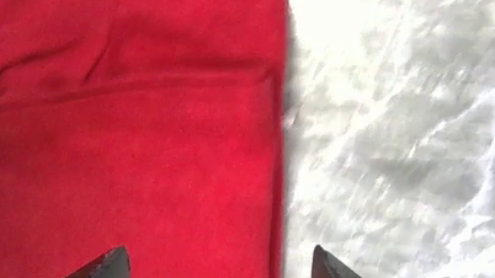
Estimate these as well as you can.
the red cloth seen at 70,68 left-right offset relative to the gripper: Left by 0.074 meters.
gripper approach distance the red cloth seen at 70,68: 0.114 meters.
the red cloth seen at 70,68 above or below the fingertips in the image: Above.
